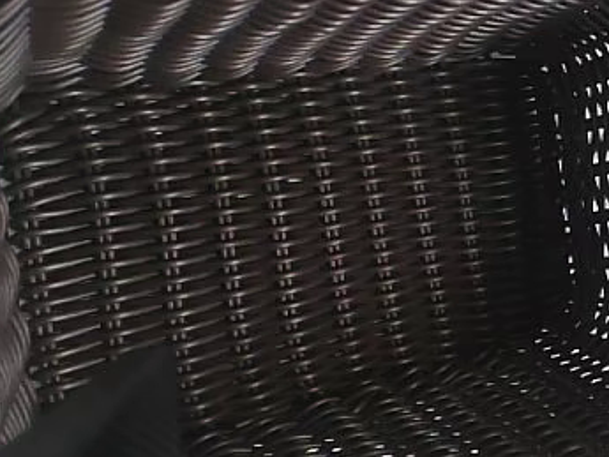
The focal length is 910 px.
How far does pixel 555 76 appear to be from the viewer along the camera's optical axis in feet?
1.22

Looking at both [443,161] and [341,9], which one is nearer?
[341,9]

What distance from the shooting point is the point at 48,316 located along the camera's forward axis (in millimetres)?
298

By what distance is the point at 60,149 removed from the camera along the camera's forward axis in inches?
11.65

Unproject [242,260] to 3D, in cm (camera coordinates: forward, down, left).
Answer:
(32.1, 1.1, 2.1)

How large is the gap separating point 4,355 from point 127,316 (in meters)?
0.06

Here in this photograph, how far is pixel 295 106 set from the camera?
323mm

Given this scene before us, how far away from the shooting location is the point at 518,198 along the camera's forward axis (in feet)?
1.22

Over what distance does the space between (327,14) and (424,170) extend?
0.12 meters

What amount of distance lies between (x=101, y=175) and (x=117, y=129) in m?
0.02

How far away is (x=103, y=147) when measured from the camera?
0.991 ft

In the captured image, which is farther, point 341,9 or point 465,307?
point 465,307

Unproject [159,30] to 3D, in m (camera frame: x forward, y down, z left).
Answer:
(0.241, -0.051, 0.037)

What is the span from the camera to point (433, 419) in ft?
1.05

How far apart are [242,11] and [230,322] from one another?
124 millimetres

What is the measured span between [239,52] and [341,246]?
93 mm

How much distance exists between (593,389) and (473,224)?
7.9 cm

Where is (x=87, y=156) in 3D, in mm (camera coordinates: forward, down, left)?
(300, -23, 68)

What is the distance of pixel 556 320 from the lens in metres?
0.38

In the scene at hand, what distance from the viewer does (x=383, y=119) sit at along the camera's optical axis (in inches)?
13.48
